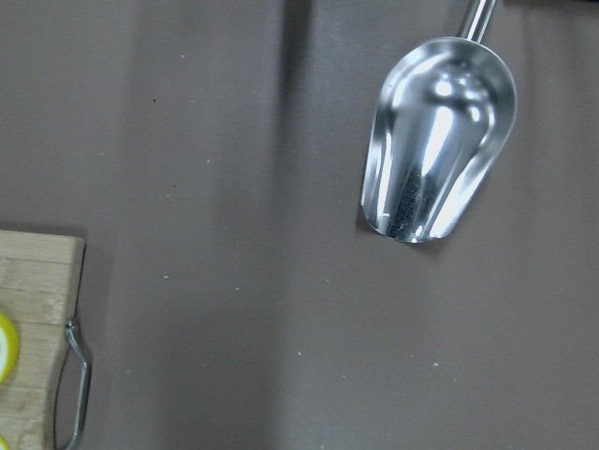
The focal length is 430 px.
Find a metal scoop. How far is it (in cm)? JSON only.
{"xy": [445, 110], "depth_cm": 32.3}
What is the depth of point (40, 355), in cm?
31.4
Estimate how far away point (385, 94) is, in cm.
31.8
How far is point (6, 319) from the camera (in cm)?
31.3
